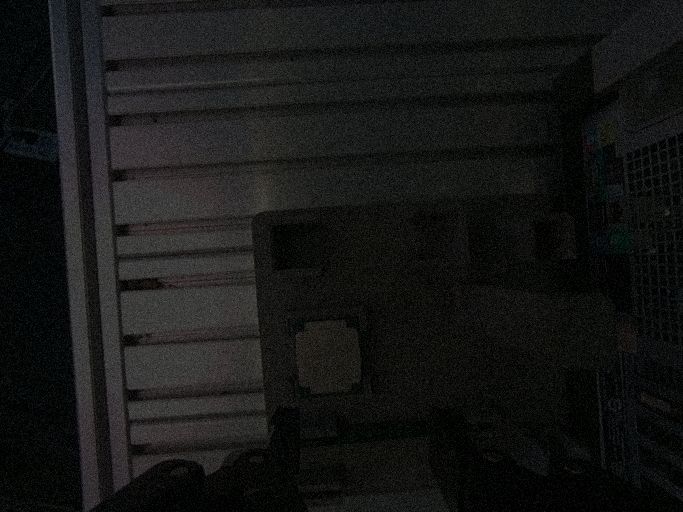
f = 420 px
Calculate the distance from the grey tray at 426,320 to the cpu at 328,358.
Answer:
3.0 inches.
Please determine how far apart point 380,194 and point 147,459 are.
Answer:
10.0 inches.
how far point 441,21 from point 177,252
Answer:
10.1 inches.
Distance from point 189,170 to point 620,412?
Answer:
13.8 inches.
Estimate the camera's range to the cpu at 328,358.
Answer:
11.2 inches.
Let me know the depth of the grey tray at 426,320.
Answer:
11.9 inches.
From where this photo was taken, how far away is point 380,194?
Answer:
12.0 inches.
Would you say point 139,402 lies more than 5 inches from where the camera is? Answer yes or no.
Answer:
Yes.
